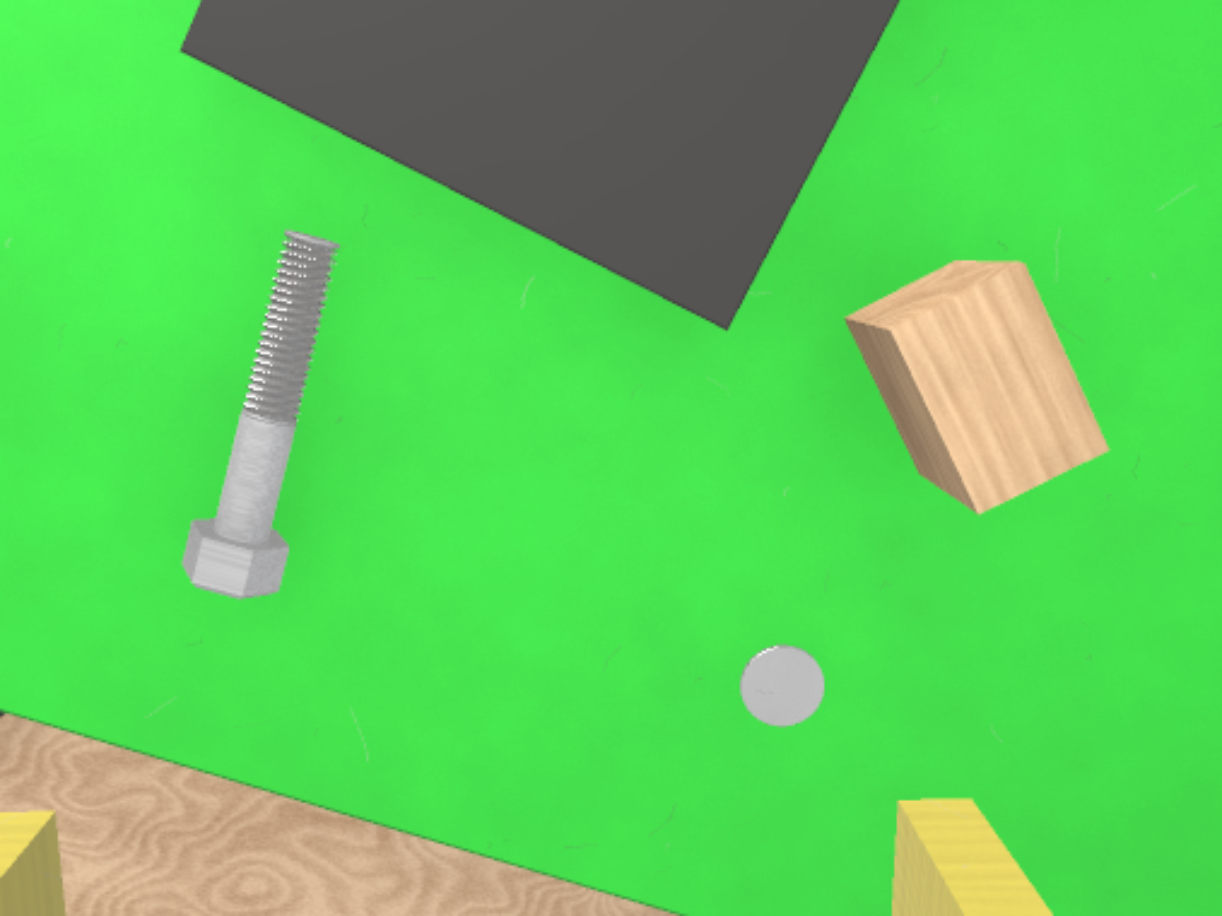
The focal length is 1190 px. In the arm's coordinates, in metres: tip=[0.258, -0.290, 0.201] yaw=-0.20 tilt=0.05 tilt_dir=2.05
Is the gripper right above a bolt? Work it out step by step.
Bolt: pixel (263, 435)
Where the gripper would land: (542, 517)
Error right in the picture ≈ -0.076 m
Error up in the picture ≈ 0.028 m
Picture right, in the arm's axes = (cos(yaw), sin(yaw)) = (cos(-0.20), sin(-0.20)) = (0.980, -0.199)
Picture up, in the arm's axes = (-sin(yaw), cos(yaw)) = (0.199, 0.980)
Move = error right * picture right + error up * picture up = -0.076 * (0.980, -0.199) + 0.028 * (0.199, 0.980) = (-0.069, 0.043) m
New position = tip + move = (0.258, -0.290) + (-0.069, 0.043) = (0.189, -0.247) m
Length of the move = sqrt((-0.069)^2 + 0.043^2) = 0.081 m
Lined up (within 0.02 m)? 0.081 >= 0.02, so no
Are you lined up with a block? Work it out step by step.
Block: pixel (977, 382)
Where the gripper would land: (542, 517)
Error right in the picture ≈ 0.109 m
Error up in the picture ≈ 0.047 m
Picture right, in the arm's axes = (cos(yaw), sin(yaw)) = (cos(-0.20), sin(-0.20)) = (0.980, -0.199)
Picture up, in the arm's axes = (-sin(yaw), cos(yaw)) = (0.199, 0.980)
Move = error right * picture right + error up * picture up = 0.109 * (0.980, -0.199) + 0.047 * (0.199, 0.980) = (0.116, 0.024) m
New position = tip + move = (0.258, -0.290) + (0.116, 0.024) = (0.374, -0.266) m
Length of the move = sqrt(0.116^2 + 0.024^2) = 0.118 m
Lined up (within 0.02 m)? 0.118 >= 0.02, so no
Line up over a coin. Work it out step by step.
Coin: pixel (782, 685)
Where the gripper would land: (542, 517)
Error right in the picture ≈ 0.072 m
Error up in the picture ≈ -0.051 m
Picture right, in the arm's axes = (cos(yaw), sin(yaw)) = (cos(-0.20), sin(-0.20)) = (0.980, -0.199)
Picture up, in the arm's axes = (-sin(yaw), cos(yaw)) = (0.199, 0.980)
Move = error right * picture right + error up * picture up = 0.072 * (0.980, -0.199) + (-0.051) * (0.199, 0.980) = (0.060, -0.064) m
New position = tip + move = (0.258, -0.290) + (0.060, -0.064) = (0.318, -0.354) m
Length of the move = sqrt(0.060^2 + (-0.064)^2) = 0.088 m
Lined up before the move (within 0.02 m)? 0.088 >= 0.02, so no
